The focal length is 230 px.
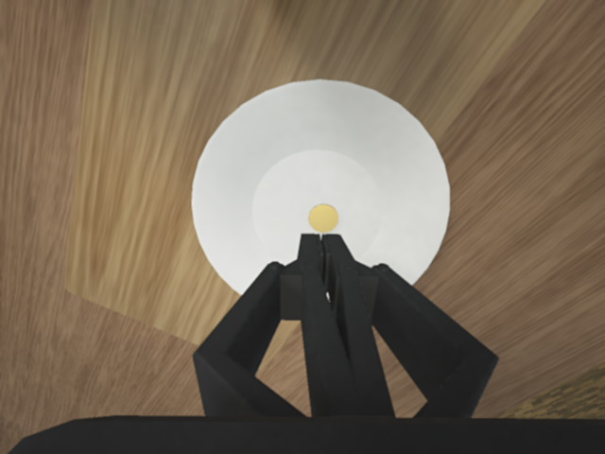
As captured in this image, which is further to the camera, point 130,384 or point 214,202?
point 130,384

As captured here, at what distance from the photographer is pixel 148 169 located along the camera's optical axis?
0.620 feet

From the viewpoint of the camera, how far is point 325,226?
19.3 centimetres

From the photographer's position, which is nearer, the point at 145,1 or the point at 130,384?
the point at 145,1

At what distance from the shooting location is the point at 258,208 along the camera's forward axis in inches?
7.58

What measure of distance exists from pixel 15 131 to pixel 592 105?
0.426m

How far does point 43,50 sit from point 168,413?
1.462 ft

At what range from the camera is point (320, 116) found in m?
0.152

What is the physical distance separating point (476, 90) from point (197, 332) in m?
0.341

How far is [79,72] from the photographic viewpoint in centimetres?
16.3

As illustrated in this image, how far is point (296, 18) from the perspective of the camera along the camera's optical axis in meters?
0.143

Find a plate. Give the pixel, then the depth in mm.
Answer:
(316, 165), 175 mm

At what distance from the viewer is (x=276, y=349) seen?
0.882 feet

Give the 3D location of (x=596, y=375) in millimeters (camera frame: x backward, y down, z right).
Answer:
(-1353, 886, 1752)

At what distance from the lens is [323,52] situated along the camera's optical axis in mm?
149

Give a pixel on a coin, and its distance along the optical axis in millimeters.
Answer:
[323,218], 190 millimeters

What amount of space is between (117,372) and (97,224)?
0.747 ft

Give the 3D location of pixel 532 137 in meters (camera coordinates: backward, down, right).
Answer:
(-0.162, -0.063, 0.163)

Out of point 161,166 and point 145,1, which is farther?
point 161,166
